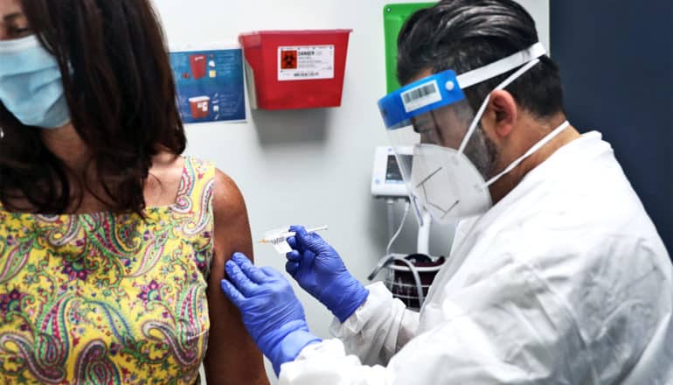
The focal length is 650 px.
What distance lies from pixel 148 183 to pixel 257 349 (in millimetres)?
458

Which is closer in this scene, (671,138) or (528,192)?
(528,192)

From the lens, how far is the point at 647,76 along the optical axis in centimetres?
219

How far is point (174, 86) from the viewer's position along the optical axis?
4.28 ft

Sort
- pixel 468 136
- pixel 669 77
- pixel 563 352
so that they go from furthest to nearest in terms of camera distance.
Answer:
pixel 669 77
pixel 468 136
pixel 563 352

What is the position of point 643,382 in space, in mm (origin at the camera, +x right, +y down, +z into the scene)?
(529, 327, 1123)

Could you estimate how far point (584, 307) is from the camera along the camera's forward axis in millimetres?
1064

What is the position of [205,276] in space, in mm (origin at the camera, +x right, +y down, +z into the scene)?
(-270, 173, 1351)

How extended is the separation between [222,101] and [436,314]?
4.20 feet

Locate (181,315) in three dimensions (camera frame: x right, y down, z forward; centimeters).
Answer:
(-29, 23, 123)

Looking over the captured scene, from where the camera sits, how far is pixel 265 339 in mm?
1368

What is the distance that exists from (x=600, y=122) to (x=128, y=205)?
6.06 ft

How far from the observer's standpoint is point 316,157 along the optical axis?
243cm

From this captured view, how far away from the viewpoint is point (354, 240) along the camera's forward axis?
2531 mm

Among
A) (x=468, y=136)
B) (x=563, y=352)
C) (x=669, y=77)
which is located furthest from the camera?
(x=669, y=77)

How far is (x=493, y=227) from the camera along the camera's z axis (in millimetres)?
1251

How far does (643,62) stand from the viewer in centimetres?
220

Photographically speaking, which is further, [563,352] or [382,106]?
[382,106]

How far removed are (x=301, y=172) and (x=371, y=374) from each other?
128 cm

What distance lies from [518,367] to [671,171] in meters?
1.41

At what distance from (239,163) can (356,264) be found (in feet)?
2.02

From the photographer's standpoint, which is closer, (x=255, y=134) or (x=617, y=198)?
(x=617, y=198)

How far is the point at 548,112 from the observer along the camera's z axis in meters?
1.25
